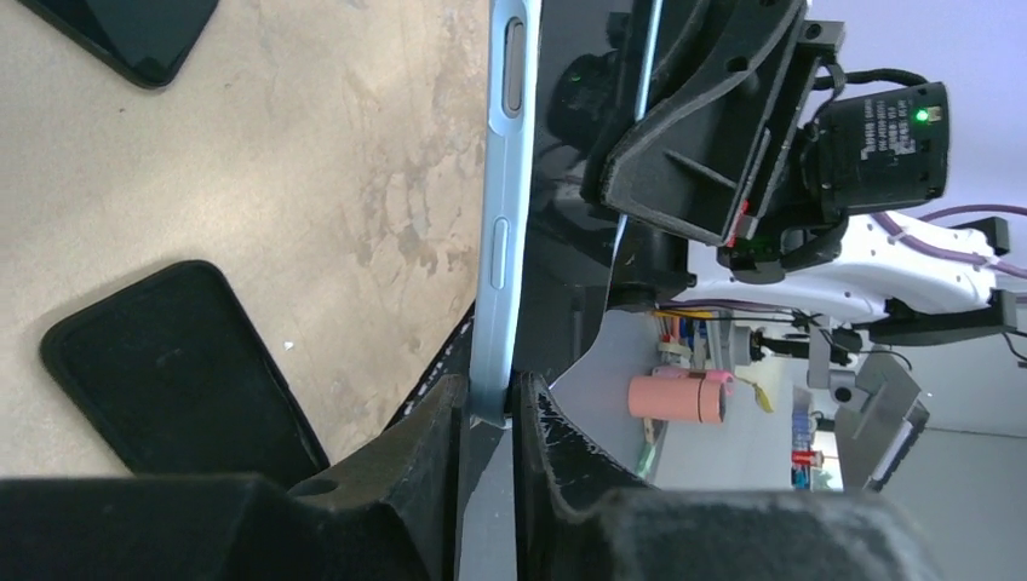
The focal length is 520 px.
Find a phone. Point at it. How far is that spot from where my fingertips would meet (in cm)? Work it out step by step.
Where the fingertips would meet: at (493, 383), depth ≈ 14.8 cm
Phone: at (508, 235), depth ≈ 12.4 cm
Ahead = object depth − fingertip depth = 12.4 − 14.8 = -2.4 cm
Right of the fingertips ≈ 0.5 cm
Down from the fingertips ≈ -3.9 cm
Total distance = √(ahead² + right² + down²) = √((-2.4)² + 0.5² + (-3.9)²) = 4.6 cm
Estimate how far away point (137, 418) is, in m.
0.222
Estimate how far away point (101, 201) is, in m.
0.214
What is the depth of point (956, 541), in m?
2.628
